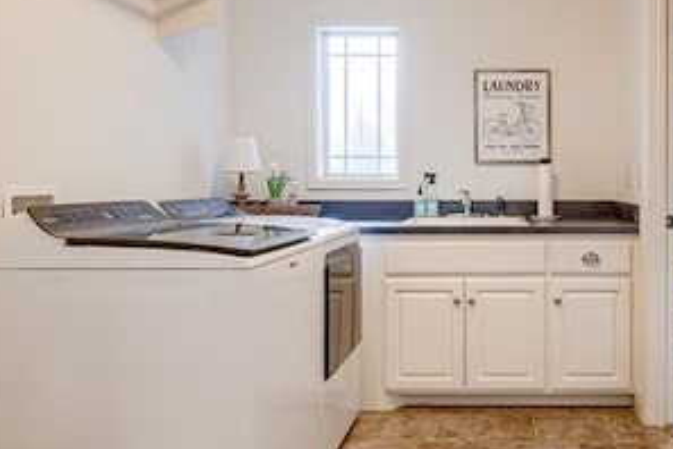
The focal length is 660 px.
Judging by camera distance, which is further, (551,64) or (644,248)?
(551,64)

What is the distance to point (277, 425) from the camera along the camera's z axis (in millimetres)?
1900

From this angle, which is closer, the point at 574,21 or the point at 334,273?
the point at 334,273

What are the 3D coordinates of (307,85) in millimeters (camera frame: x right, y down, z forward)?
(-128, -744, 3650)

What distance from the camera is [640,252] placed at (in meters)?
2.77

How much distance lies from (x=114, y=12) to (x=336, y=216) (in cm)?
147

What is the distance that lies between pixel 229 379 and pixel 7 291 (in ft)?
1.87

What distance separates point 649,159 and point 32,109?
88.0 inches

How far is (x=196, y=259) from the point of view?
172 cm

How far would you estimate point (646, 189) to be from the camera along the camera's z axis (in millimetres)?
2663

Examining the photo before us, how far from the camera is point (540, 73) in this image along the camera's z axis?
3351mm

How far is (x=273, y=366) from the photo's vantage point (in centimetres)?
187

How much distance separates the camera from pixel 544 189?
10.7 ft

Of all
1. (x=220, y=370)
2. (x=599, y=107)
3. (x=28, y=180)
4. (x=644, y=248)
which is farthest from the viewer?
(x=599, y=107)

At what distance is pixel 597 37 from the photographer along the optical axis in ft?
10.7

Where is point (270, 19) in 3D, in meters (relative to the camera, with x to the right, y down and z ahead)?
(-0.31, -1.08, 3.65)

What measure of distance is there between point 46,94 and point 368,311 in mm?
1558

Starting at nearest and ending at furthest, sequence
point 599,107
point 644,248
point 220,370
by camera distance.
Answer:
1. point 220,370
2. point 644,248
3. point 599,107

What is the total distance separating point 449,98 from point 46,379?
2.35 m

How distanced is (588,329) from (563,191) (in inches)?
32.8

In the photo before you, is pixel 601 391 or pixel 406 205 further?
pixel 406 205

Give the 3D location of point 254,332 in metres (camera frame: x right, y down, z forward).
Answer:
(-0.18, 0.27, 1.74)

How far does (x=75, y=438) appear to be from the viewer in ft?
5.87
